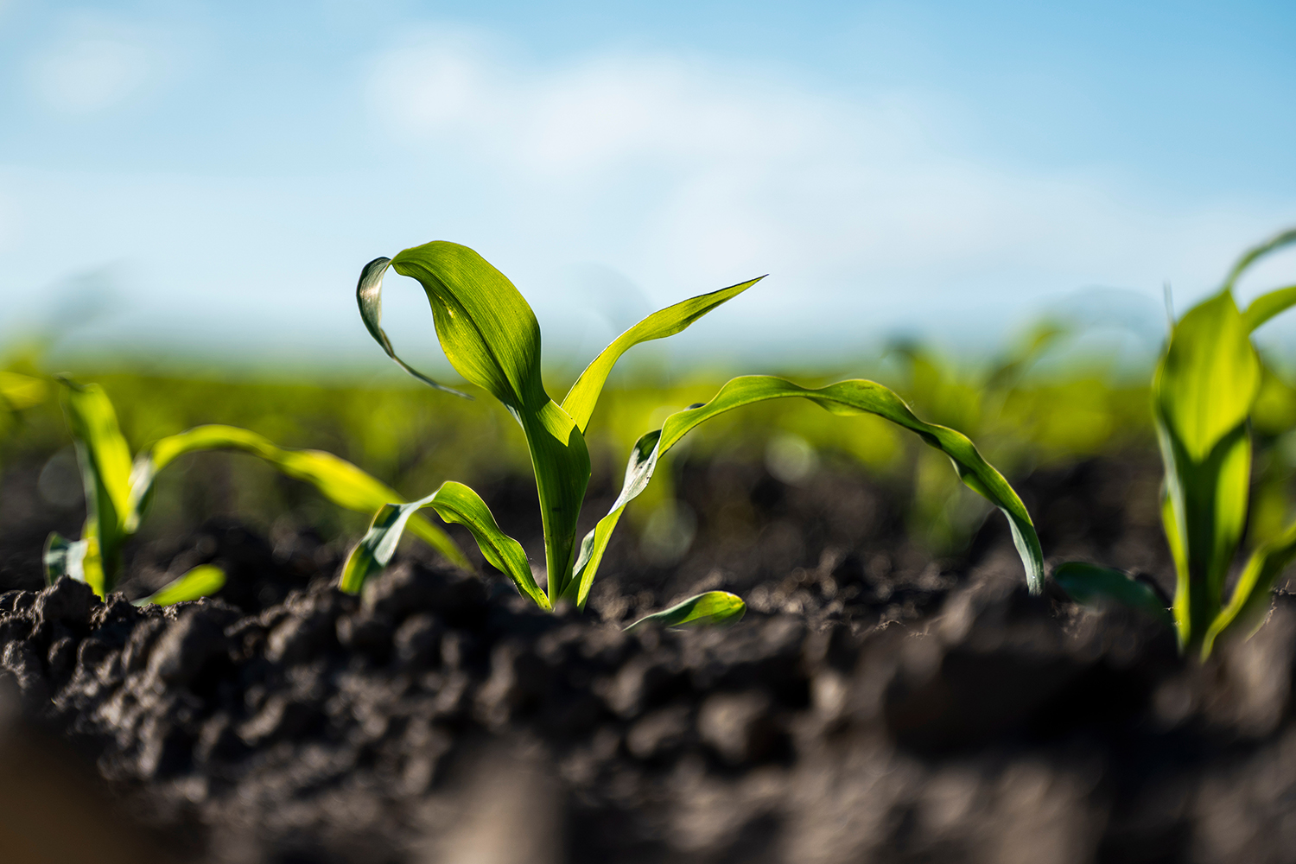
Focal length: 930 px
In camera coordinates, the wide green leaf arching at (832, 403) has a depth of 0.25 metres.
